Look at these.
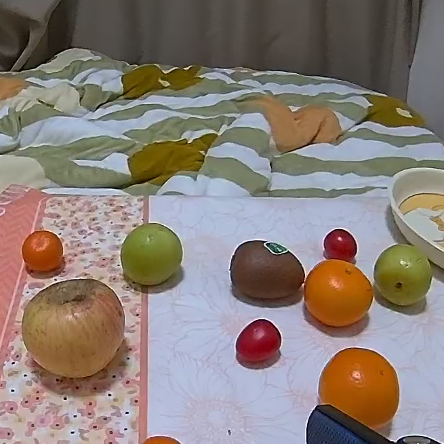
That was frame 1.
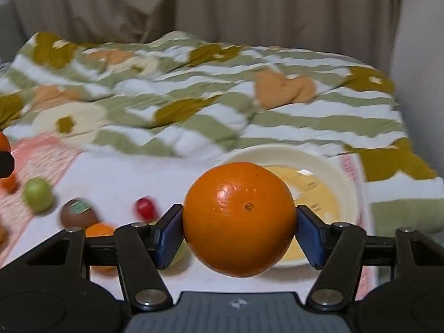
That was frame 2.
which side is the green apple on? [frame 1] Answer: right
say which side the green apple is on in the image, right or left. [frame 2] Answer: left
